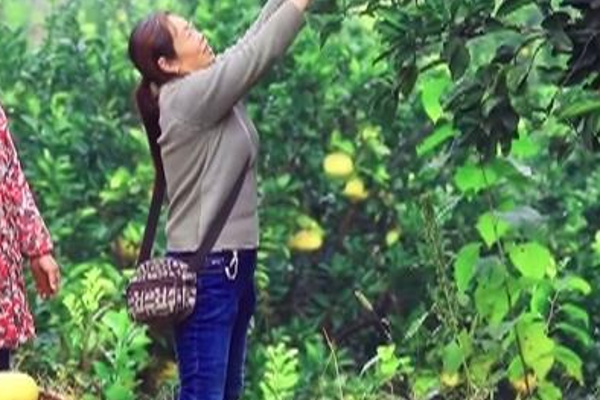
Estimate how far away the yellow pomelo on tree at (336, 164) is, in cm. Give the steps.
Opposite edges: (322, 165), (353, 165)
True span: about 11.5 cm
Apparent span = 353 - 322 = 31 px
Focal length: about 3190 px
Distance = focal length * true span / apparent span = 3190 * 11.5 / 31 = 1183.4 cm
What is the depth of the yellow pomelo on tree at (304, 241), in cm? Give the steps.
Opposite edges: (289, 240), (323, 240)
True span: about 12.2 cm
Apparent span = 323 - 289 = 34 px
Distance = focal length * true span / apparent span = 3190 * 12.2 / 34 = 1144.6 cm
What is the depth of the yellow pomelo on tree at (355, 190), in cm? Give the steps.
Opposite edges: (343, 193), (368, 193)
True span: about 9.2 cm
Apparent span = 368 - 343 = 25 px
Distance = focal length * true span / apparent span = 3190 * 9.2 / 25 = 1173.9 cm
